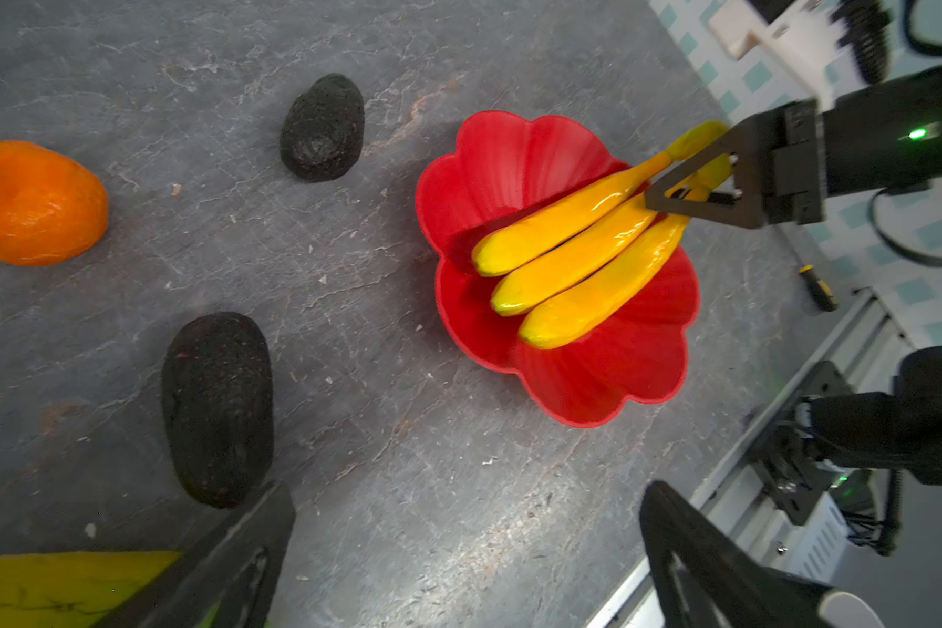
To slide the orange at pixel (57,199) to the nearest side edge of the photo, which way should it move, right or left?
[A] left
[B] right
Answer:
A
Placing a thin print of this photo face up on a lightbox and looking down, which side would the orange at pixel (57,199) appear on: right or left?
[A] left
[B] right
Answer:
A
